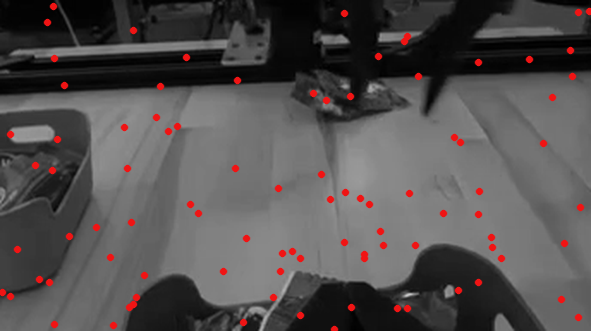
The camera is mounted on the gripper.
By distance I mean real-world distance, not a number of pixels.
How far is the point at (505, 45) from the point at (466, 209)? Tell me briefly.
~34.6 cm
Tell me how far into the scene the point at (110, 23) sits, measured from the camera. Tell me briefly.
Roughly 269.5 cm.
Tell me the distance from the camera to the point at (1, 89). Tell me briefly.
That's 62.8 cm.
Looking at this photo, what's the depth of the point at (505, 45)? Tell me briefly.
Around 66.0 cm.
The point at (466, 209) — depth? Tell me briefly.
38.5 cm, roughly.
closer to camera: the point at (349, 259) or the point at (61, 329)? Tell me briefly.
It's the point at (61, 329).
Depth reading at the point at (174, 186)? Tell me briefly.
Roughly 42.7 cm from the viewpoint.
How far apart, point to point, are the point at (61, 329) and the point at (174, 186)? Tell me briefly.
Around 15.8 cm, point to point.
